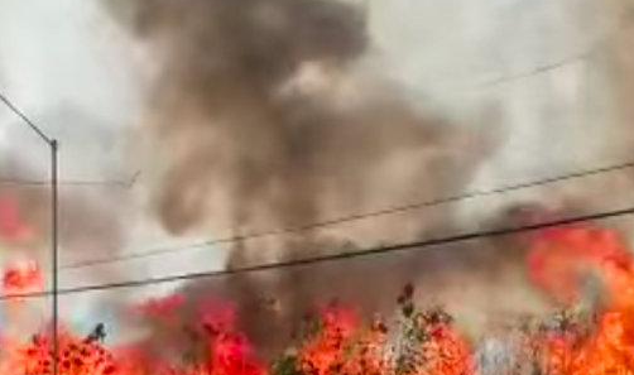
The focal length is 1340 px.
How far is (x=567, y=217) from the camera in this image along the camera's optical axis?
2651cm

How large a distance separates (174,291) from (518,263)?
31.0 ft

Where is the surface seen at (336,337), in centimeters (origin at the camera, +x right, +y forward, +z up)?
(33, 2236, -250)

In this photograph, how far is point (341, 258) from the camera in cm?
2803

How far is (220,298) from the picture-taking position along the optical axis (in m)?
29.6

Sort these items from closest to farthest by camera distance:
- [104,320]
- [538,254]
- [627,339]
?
[627,339]
[538,254]
[104,320]

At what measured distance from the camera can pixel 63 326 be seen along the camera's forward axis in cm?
3465

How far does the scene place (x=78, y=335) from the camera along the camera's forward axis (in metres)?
33.2

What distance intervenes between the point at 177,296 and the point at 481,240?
8336mm

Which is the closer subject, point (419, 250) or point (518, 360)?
point (518, 360)

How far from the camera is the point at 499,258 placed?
86.4 feet

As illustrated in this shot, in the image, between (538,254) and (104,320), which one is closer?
(538,254)

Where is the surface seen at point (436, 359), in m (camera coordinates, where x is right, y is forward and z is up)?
(1.78, 20.24, -2.58)

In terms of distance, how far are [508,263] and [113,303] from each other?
12245 millimetres

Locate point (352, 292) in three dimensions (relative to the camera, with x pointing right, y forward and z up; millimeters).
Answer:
(721, 27140, -2115)

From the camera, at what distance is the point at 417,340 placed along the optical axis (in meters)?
20.6

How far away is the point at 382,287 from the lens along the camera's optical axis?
27035 mm

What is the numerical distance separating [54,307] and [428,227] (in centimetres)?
845

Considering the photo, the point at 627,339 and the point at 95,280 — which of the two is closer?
the point at 627,339

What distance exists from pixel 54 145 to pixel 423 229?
27.1 ft

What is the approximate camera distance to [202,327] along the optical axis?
28.1 meters

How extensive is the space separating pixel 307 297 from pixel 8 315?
1327 cm

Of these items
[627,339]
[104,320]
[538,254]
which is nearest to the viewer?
[627,339]
